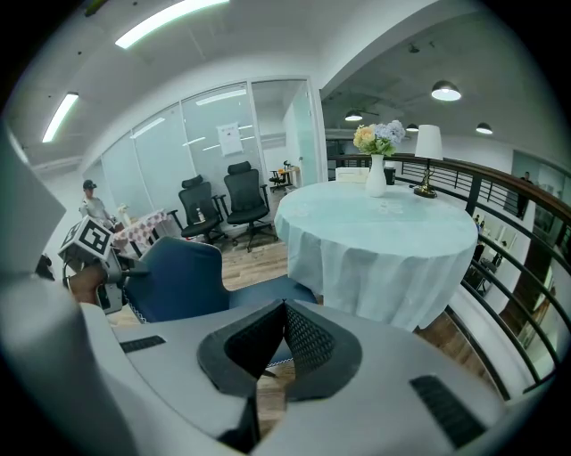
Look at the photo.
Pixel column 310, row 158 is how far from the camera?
7.5 feet

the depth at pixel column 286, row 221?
1.6 feet

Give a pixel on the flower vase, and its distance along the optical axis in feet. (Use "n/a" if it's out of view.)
column 376, row 156, 1.6 feet

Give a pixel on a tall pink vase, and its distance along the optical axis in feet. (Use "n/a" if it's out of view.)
n/a

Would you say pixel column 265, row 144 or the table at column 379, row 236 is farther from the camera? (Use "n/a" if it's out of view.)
pixel column 265, row 144

